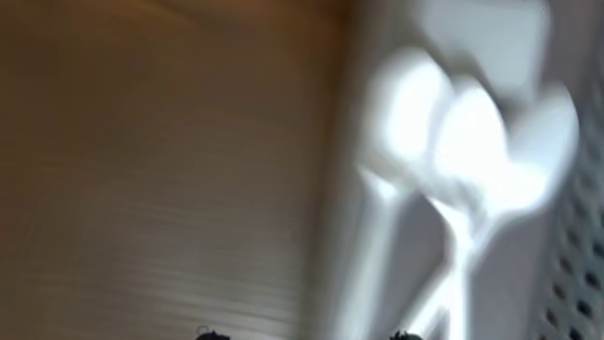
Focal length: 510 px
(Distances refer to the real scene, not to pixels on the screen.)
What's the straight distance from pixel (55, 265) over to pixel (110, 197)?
0.046 m

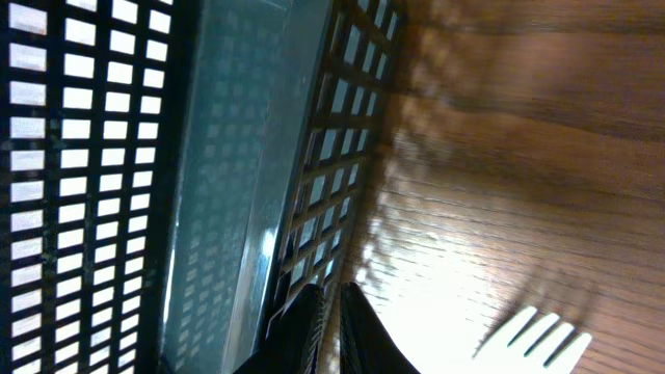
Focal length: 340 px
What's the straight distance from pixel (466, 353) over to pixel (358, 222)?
0.067 m

